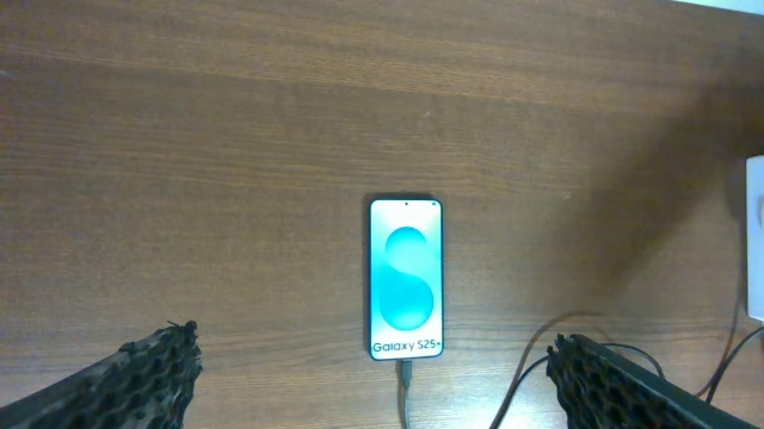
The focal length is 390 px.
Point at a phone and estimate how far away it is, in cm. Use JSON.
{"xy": [404, 219], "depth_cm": 38.8}
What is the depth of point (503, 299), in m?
0.417
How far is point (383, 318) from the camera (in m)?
0.379
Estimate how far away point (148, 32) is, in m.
0.355
